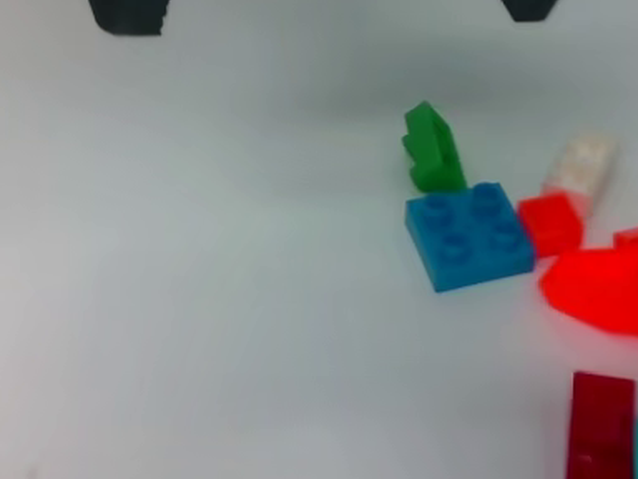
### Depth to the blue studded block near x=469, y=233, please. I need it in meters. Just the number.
0.300

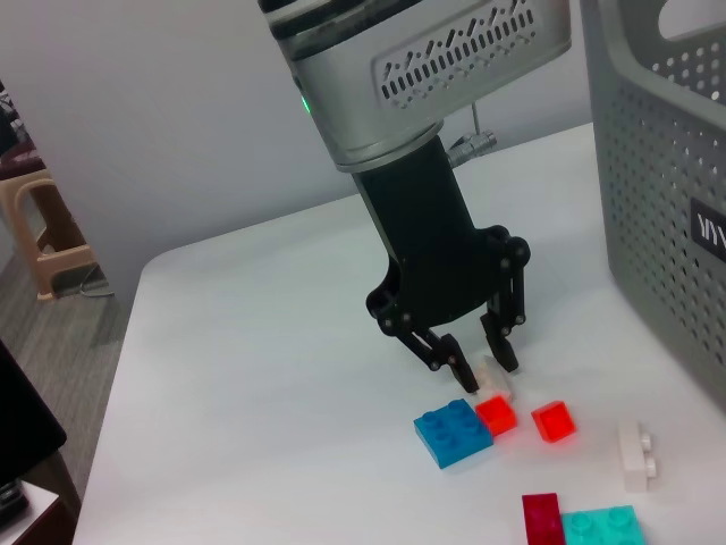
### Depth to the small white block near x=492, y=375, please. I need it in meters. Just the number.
0.399

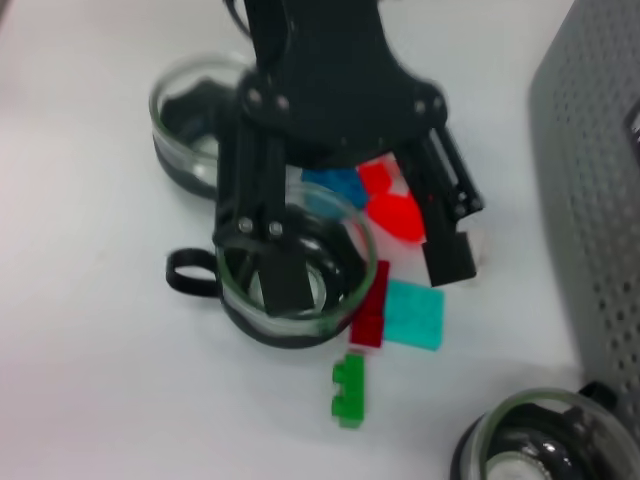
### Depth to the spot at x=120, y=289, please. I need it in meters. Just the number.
0.312

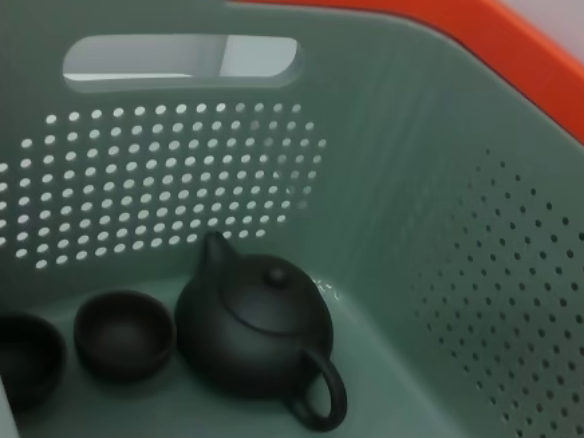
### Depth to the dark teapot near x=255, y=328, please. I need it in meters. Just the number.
0.381

